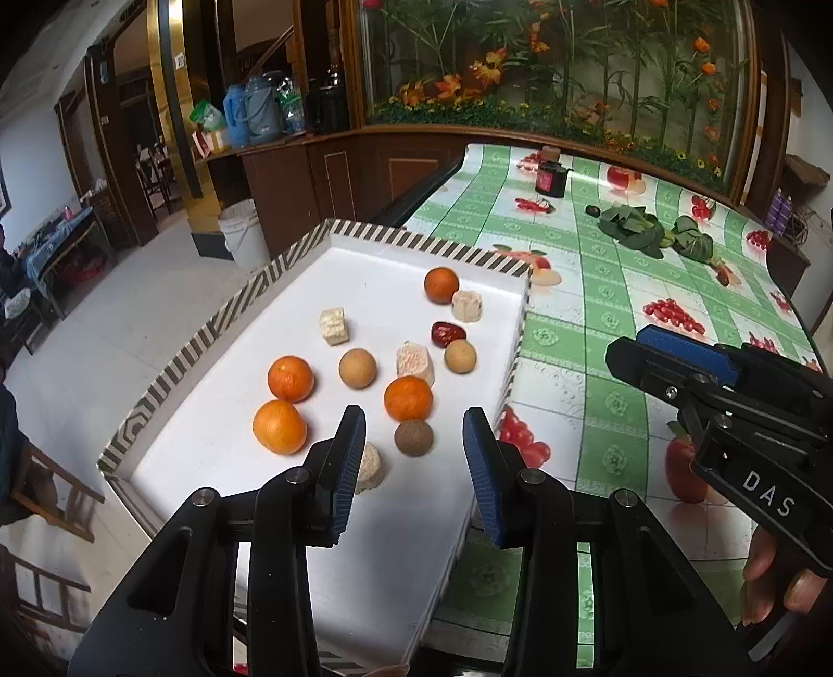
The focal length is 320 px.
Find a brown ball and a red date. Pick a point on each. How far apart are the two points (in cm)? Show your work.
Brown ball: at (413, 439), depth ≈ 18.1 cm
Red date: at (446, 334), depth ≈ 24.2 cm
Gap in the image plane ≈ 6.7 cm
Depth gap = 24.2 - 18.1 = 6.1 cm
Total distance = √(gap in the image plane² + depth gap²) = √(6.7² + 6.1²) = 9.1 cm
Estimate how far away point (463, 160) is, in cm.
62.5
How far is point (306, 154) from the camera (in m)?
1.20
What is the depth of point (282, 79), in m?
1.13
